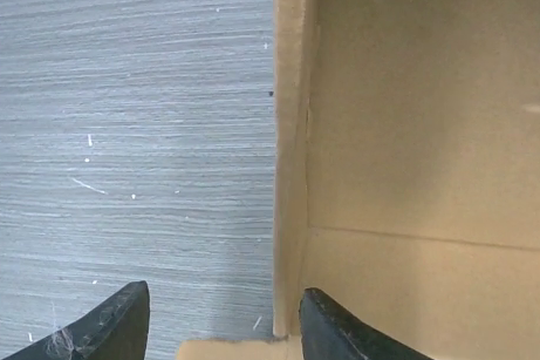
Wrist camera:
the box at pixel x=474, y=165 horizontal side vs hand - Right.
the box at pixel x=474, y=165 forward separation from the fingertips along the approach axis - 0.10 m.
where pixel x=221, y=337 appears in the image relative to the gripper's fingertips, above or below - Below.
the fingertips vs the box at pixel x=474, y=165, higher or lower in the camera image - Lower.
